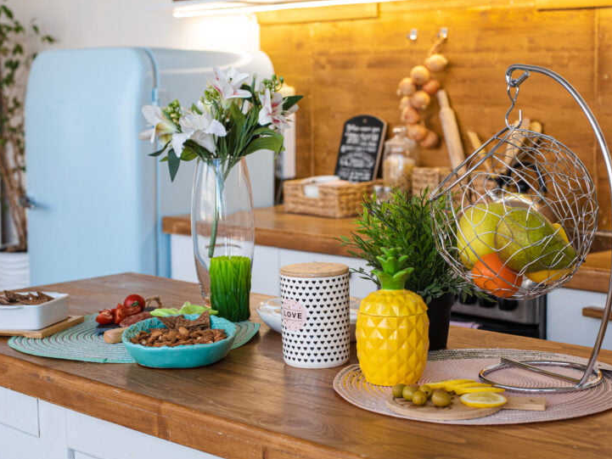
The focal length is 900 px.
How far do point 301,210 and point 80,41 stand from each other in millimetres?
1628

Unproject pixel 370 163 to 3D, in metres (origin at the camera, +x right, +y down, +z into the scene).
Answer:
(0.25, -0.25, 3.44)

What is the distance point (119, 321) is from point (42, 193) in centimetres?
195

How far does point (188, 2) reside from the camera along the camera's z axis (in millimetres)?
3449

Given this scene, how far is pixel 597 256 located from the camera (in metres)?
2.39

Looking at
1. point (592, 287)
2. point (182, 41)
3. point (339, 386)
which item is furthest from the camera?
point (182, 41)

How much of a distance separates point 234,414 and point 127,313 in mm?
565

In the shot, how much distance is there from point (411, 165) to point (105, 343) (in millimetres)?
1841

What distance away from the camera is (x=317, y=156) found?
3.73 m

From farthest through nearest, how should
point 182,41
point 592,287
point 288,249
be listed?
point 182,41, point 288,249, point 592,287

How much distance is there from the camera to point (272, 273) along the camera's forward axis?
3017 mm

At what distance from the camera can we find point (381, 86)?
3471mm

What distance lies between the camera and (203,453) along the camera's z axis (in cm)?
126

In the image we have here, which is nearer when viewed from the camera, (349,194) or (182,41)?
(349,194)

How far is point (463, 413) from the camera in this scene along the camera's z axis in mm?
1173

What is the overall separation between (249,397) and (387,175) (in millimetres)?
2063

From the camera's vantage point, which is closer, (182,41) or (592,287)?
(592,287)

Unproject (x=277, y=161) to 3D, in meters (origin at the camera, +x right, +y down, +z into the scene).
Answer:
(-0.11, -0.28, 3.69)

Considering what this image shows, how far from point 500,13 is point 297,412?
223 centimetres

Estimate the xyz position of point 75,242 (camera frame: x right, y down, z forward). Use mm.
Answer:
(-875, 48, 3409)

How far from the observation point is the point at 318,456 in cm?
109

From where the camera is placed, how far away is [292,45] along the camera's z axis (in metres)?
3.73
